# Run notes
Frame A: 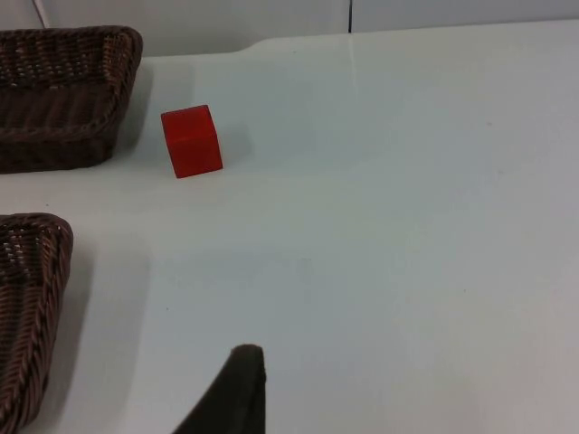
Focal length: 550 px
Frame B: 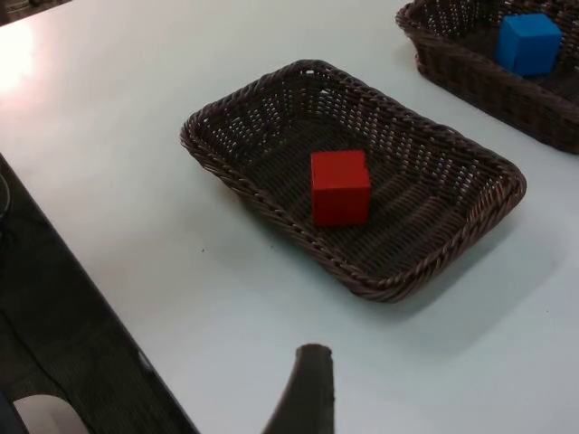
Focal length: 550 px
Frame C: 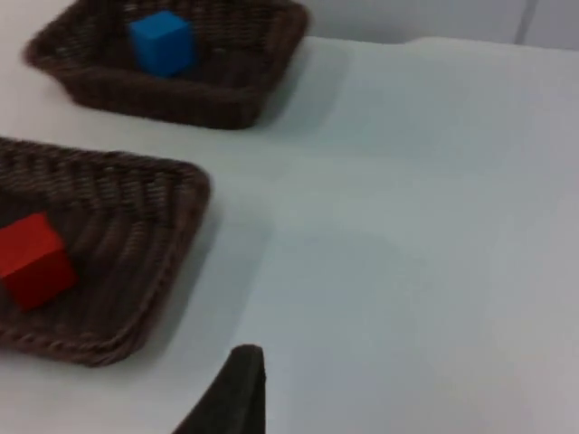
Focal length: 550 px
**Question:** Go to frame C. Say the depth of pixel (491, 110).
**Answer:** It's roughly 61.7 cm from the lens.

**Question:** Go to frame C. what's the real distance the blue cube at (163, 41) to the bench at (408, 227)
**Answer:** About 34.3 cm, straight-line.

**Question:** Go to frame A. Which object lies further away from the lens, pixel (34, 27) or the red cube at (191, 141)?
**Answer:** Pixel (34, 27), it's more distant.

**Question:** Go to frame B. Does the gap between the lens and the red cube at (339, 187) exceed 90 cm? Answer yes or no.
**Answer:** no

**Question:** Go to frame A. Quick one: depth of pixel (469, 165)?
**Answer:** It's roughly 55.9 cm from the lens.

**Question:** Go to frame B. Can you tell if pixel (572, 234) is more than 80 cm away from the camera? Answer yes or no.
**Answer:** no

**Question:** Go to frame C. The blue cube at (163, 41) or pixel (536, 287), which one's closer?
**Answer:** Pixel (536, 287).

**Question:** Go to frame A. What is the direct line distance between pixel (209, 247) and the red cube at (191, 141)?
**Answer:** It's about 10.9 cm.

